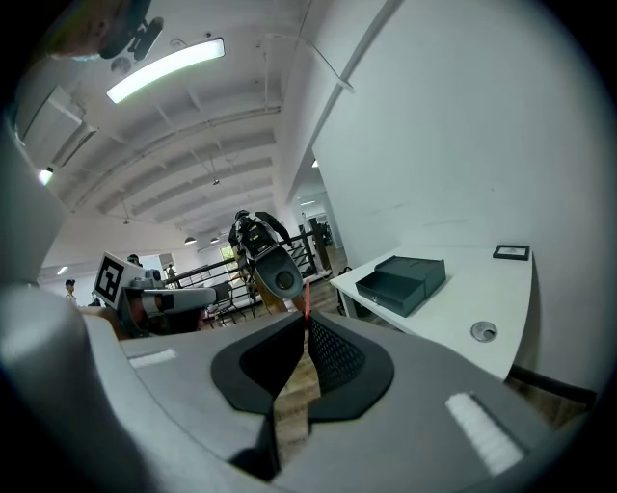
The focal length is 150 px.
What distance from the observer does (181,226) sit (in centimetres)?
441.3

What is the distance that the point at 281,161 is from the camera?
3.092m

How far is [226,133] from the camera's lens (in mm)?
2268

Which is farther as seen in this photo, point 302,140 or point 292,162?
point 292,162

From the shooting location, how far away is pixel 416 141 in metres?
0.569

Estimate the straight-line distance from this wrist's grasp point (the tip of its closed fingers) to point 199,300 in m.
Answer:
0.150

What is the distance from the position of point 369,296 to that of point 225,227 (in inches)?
216.70

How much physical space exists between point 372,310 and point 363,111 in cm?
121.2

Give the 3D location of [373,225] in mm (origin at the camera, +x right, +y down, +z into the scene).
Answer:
(537, -141, 1174)

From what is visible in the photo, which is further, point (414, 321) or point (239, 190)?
point (239, 190)

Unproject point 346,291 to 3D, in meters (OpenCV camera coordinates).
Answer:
(0.168, 0.226, 0.642)

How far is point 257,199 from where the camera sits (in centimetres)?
516.7

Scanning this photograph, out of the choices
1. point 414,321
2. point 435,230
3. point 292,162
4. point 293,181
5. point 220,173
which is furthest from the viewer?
point 220,173

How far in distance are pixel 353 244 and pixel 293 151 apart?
1.811 metres

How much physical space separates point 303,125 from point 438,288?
2071mm

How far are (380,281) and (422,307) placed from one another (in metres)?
0.227

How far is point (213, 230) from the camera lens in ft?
15.694

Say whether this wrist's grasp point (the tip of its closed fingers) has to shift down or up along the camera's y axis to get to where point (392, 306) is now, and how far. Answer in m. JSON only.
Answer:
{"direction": "down", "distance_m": 0.143}

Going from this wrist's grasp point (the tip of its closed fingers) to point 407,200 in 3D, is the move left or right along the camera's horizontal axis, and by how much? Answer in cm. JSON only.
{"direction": "right", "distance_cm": 60.5}

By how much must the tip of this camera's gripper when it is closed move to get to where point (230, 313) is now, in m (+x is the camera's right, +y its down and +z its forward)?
(-1.709, 1.488, 2.638)

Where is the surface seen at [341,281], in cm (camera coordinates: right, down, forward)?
(16.9, 21.1, 75.7)

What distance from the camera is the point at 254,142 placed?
113.43 inches

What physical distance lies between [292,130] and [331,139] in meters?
1.045

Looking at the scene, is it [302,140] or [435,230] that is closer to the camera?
[435,230]

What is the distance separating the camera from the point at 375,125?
0.761 metres

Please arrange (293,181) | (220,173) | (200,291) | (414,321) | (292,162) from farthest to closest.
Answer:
1. (220,173)
2. (293,181)
3. (292,162)
4. (414,321)
5. (200,291)

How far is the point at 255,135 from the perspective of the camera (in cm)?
270.8
